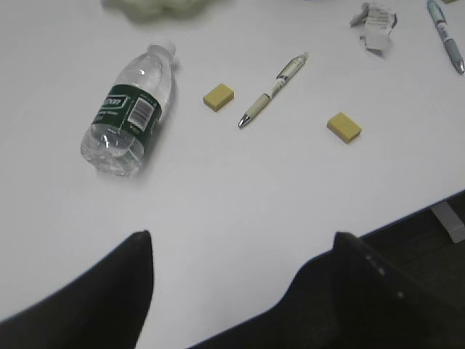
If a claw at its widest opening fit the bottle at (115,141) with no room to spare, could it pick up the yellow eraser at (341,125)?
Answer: Yes.
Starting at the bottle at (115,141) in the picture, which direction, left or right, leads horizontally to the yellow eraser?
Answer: Right.
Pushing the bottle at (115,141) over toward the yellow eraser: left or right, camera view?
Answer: Right.
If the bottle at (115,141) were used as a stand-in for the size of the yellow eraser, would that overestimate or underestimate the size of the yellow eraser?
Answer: Overestimate.
